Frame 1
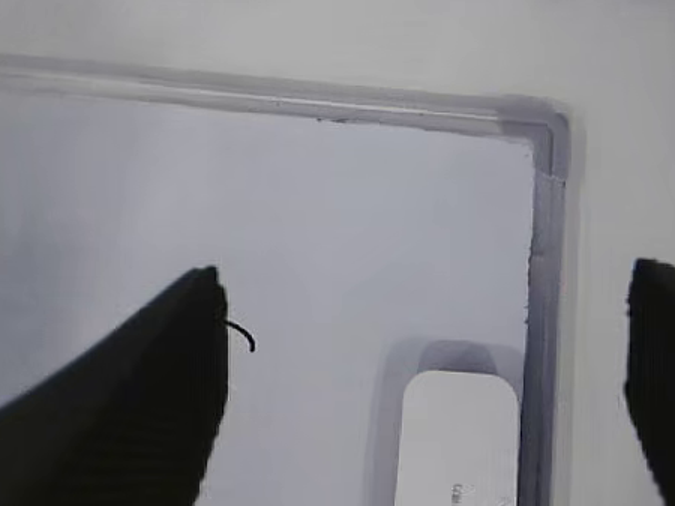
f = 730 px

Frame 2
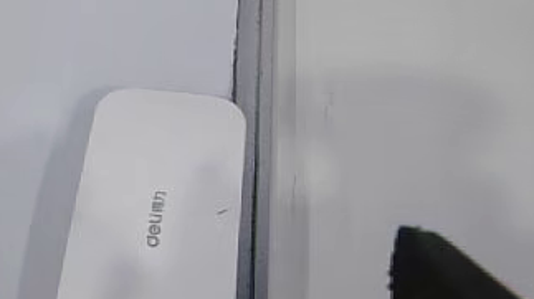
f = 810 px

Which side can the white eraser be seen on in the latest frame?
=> Left
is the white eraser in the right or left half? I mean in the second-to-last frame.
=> Right
